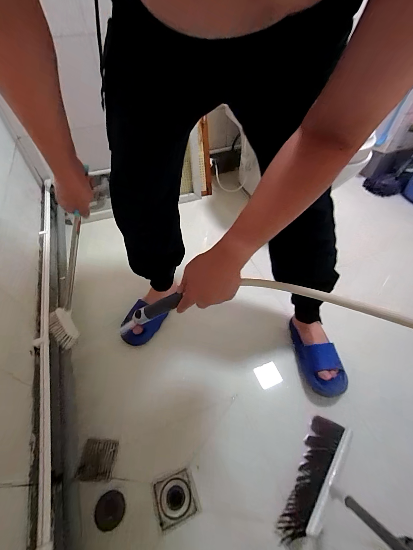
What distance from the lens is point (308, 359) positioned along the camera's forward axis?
0.807m

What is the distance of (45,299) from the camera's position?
2.561 feet

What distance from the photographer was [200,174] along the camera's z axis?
4.591 ft

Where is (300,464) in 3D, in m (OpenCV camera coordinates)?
(0.258, 0.521, 0.669)

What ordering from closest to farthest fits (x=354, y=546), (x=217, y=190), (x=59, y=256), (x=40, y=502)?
(x=40, y=502) < (x=354, y=546) < (x=59, y=256) < (x=217, y=190)

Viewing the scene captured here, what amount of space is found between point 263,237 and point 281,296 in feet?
2.242

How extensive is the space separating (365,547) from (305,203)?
0.813 metres

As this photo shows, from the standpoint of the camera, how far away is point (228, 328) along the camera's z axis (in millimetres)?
1080

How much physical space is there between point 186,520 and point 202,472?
4.02 inches

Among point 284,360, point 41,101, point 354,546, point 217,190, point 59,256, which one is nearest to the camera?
point 41,101

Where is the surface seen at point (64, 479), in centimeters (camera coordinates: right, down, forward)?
(-33.0, 47.7, 56.7)

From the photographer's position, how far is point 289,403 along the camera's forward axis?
0.788 m

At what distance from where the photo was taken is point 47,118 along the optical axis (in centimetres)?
38.0

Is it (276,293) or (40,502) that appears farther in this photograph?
(276,293)

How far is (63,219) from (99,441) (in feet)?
3.082

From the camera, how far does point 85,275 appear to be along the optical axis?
2.998 feet

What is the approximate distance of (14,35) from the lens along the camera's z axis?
0.299m

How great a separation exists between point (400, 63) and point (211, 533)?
89.9 cm

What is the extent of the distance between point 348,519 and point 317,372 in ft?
1.118

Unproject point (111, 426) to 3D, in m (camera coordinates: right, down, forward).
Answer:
(-0.282, 0.452, 0.723)

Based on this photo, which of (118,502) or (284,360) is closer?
(118,502)

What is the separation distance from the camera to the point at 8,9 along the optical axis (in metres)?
0.279

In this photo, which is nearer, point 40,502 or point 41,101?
point 41,101
